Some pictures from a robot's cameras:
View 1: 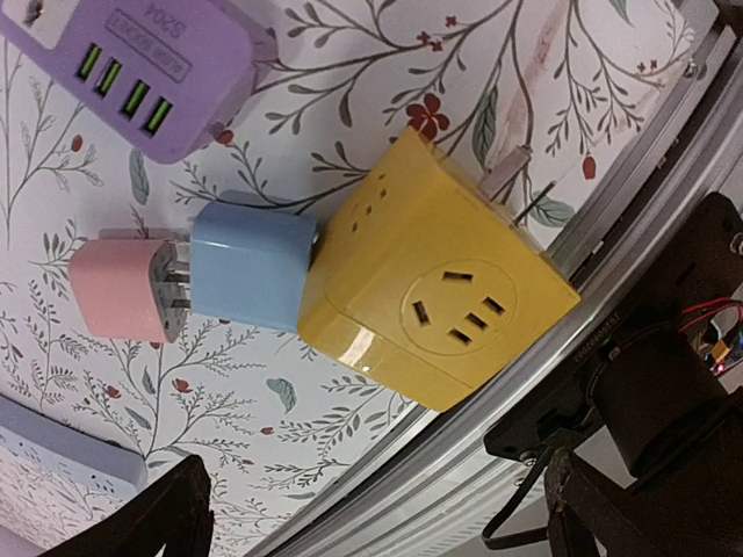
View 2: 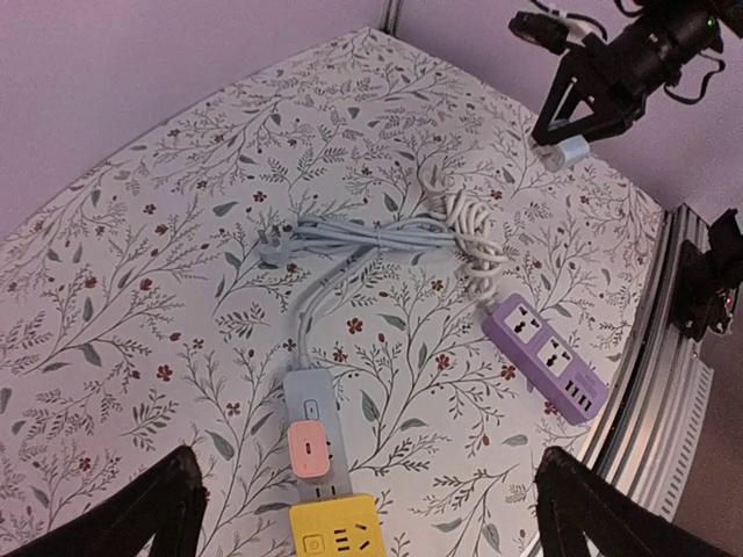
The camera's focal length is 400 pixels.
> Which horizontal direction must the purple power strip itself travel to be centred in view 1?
Right
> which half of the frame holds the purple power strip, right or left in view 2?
Right
